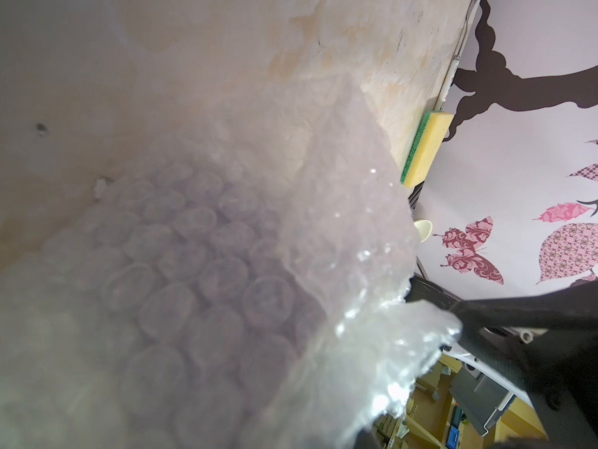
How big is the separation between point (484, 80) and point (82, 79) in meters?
0.599

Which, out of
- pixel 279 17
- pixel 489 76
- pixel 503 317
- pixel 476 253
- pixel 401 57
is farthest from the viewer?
pixel 476 253

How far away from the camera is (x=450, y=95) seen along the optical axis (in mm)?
487

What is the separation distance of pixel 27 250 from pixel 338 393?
0.100 metres

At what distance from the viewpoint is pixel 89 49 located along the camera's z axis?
7.3cm

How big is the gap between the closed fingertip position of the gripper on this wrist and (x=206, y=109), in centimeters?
10.3

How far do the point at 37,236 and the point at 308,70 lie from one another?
13.3cm

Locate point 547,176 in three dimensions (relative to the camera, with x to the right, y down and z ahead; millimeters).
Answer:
(488, -87, 446)

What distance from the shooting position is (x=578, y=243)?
0.459 meters

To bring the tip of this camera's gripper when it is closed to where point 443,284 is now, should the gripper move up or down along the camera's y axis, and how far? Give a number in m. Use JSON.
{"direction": "down", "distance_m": 0.112}

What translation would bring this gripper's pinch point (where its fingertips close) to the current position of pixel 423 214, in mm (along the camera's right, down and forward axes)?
(321, -74, 539)

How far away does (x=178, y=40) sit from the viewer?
88 mm

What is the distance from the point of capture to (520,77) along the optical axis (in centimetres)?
41.2

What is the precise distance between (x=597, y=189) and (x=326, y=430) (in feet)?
2.142

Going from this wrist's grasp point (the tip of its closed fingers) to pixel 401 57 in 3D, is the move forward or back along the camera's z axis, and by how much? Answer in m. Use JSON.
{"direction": "forward", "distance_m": 0.132}

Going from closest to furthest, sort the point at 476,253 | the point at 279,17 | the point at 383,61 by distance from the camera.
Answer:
1. the point at 279,17
2. the point at 383,61
3. the point at 476,253

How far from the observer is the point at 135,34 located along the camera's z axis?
0.259 feet

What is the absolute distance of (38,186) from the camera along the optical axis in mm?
78

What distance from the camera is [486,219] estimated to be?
550 mm

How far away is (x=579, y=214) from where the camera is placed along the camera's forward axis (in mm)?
441

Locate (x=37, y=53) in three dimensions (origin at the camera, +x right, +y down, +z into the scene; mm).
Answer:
(-64, -40, 67)

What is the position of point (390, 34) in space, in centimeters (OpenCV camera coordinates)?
(7.5, -14.5, 19.4)

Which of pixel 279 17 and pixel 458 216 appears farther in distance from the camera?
pixel 458 216

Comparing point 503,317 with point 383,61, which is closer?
point 503,317

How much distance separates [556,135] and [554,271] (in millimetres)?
283

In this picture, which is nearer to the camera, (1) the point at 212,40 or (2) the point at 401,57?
(1) the point at 212,40

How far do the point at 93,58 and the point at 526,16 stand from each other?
0.600 metres
